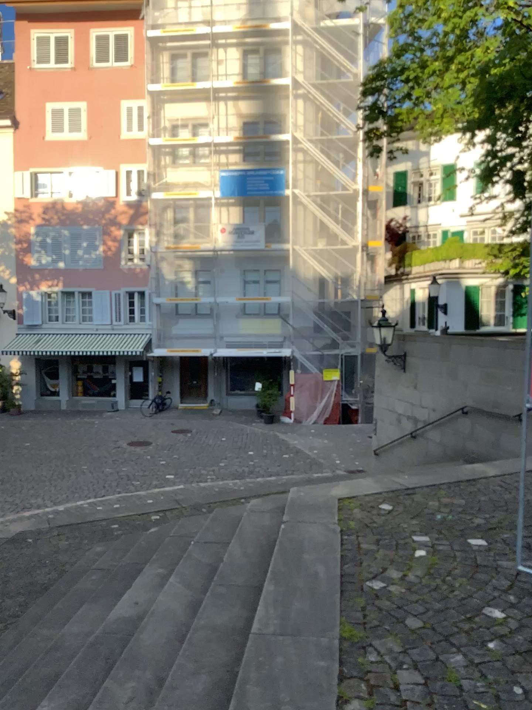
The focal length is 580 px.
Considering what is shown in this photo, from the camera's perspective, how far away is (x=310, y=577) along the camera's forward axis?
2828 mm

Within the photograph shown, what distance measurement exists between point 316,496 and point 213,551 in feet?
2.91

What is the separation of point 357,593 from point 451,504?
151 cm

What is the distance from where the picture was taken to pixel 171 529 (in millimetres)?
4859

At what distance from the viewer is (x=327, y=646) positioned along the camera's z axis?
222cm

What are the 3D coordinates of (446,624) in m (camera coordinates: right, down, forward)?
(0.77, 1.18, 2.47)

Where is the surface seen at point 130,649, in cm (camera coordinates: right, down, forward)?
(-64, 144, 276)

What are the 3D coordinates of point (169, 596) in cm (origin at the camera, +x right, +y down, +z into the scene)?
(-55, 142, 331)

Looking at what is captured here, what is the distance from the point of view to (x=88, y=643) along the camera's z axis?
10.2ft

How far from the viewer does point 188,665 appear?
7.73ft

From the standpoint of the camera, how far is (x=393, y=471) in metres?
4.86

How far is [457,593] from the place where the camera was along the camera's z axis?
107 inches

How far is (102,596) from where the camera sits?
12.7ft

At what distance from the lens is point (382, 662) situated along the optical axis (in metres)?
2.18
